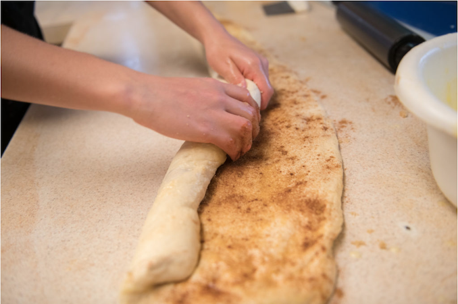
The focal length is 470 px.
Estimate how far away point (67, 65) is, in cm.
46.6
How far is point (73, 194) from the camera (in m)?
0.560
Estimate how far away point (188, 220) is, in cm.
46.3
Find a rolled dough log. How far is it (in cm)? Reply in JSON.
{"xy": [175, 218], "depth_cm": 46.1}
